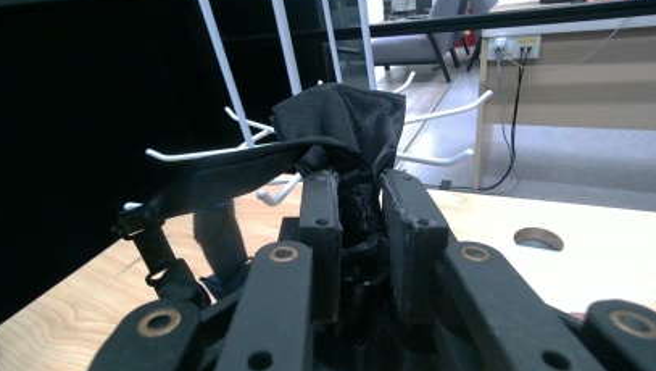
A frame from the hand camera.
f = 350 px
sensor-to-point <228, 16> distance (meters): 1.35
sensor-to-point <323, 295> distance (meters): 0.08
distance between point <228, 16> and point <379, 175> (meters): 1.46
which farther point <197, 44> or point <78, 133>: point <197, 44>
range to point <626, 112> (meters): 1.20
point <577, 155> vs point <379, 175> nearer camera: point <379, 175>
